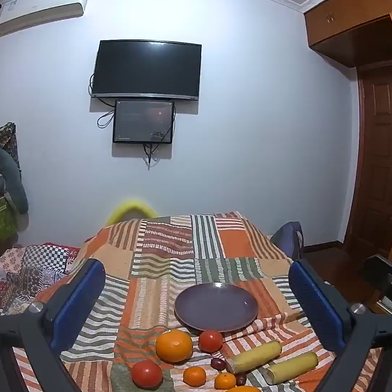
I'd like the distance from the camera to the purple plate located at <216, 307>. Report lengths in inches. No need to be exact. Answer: 19
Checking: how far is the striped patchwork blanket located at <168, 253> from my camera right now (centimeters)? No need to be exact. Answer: 70
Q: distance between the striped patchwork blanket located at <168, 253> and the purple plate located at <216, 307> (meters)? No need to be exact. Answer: 0.28
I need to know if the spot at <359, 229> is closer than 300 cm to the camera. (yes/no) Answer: Yes.
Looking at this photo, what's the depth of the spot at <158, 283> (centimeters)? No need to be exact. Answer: 55
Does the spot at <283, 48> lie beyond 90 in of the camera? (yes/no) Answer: No.
